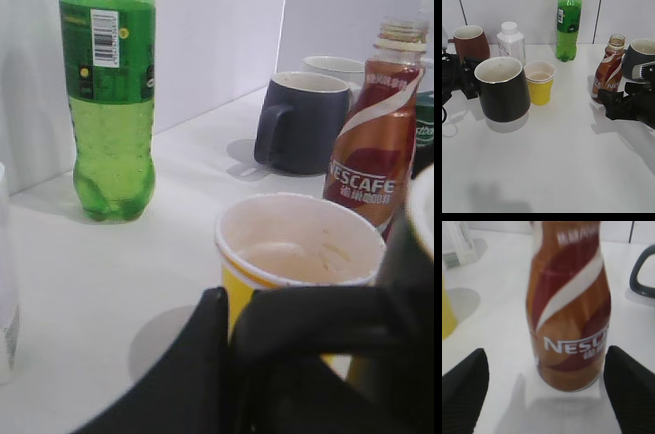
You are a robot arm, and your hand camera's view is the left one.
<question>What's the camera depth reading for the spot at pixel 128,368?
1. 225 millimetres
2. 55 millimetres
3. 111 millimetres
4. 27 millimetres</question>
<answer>1. 225 millimetres</answer>
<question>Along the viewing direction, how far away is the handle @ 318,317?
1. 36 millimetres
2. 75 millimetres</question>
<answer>2. 75 millimetres</answer>
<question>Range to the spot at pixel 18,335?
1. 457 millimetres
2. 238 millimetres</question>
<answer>2. 238 millimetres</answer>
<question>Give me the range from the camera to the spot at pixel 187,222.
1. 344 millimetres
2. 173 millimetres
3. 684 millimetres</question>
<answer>1. 344 millimetres</answer>
